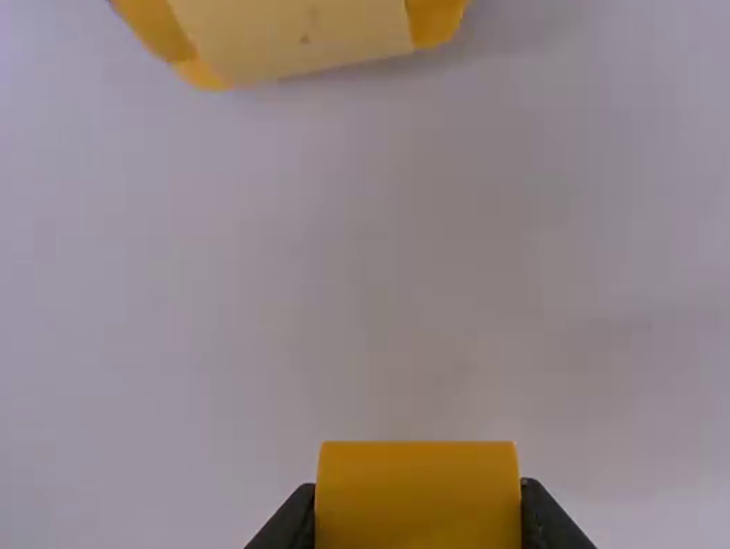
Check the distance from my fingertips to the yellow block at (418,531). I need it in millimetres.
13 mm.
